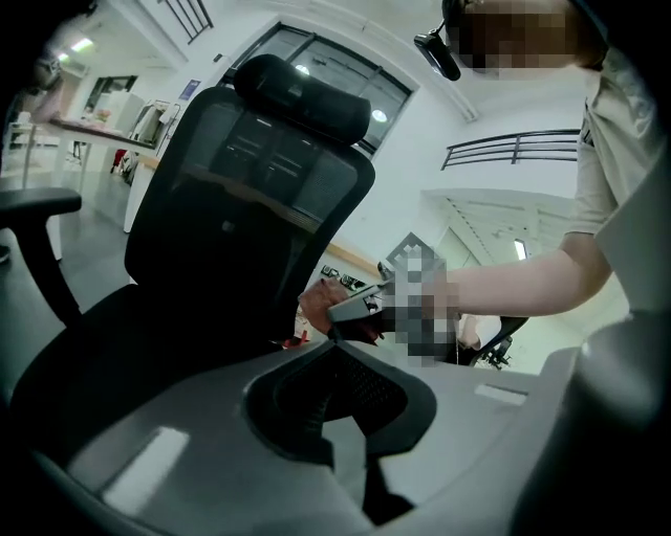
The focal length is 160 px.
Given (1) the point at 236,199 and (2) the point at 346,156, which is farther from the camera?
(2) the point at 346,156

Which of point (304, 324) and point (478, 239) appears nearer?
point (304, 324)

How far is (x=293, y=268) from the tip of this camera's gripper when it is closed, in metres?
0.26

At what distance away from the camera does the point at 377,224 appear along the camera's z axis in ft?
9.39

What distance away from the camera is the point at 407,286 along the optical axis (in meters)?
0.20

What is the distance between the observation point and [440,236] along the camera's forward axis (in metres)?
3.21

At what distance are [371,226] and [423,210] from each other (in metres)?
1.20

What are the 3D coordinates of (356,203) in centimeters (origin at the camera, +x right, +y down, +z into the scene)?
(5.4, -15.4, 37.9)

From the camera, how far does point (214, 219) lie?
0.898 ft

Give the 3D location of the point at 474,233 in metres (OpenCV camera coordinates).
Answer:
(3.669, -0.820, 3.360)

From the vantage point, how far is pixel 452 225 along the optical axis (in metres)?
3.19

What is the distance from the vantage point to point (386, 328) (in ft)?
0.78

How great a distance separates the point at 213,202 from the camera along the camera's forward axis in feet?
0.88

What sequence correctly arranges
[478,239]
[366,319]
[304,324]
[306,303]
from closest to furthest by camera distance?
[366,319]
[306,303]
[304,324]
[478,239]

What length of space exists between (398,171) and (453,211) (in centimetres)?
169.8

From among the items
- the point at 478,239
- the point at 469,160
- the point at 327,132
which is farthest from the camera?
the point at 478,239

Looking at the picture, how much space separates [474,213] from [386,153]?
2204mm

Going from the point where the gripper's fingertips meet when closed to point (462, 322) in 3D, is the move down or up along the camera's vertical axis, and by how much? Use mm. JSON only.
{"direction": "down", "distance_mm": 278}

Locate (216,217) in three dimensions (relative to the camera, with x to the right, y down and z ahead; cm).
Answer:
(-24.4, -9.9, 27.5)

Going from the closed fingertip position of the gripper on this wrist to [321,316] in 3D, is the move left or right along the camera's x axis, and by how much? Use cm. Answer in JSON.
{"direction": "left", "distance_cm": 3.2}

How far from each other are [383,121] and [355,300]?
386.1cm

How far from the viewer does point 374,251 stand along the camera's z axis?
3.01 m

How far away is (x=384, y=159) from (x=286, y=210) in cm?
298.6

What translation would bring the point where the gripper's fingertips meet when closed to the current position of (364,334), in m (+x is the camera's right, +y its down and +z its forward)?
(0.039, 0.059, 0.132)

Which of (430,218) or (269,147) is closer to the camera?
(269,147)

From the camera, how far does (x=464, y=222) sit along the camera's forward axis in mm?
3214

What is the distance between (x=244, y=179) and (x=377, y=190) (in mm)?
2824
